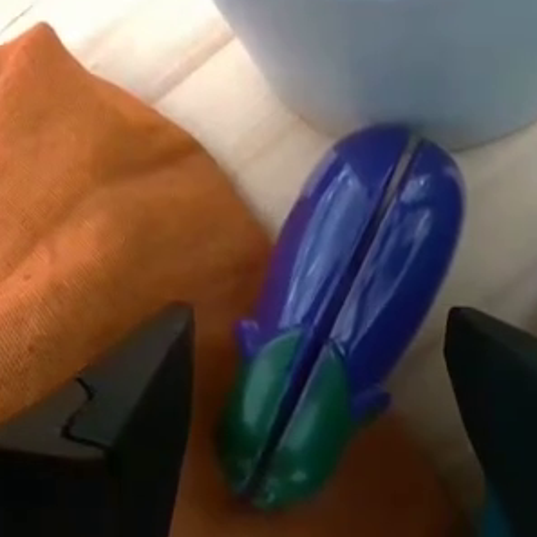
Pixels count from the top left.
Edge to edge, how wide is the glossy dark purple toy eggplant? In inches, please. -> 1.1
Which is at a greater distance from the camera, the white pot or the glossy dark purple toy eggplant? -> glossy dark purple toy eggplant
How far does the glossy dark purple toy eggplant extend at its longest? In inches, please. -> 2.9
Please tell me the depth of the orange cloth as seen from the camera. In inches, please. -> 4.6
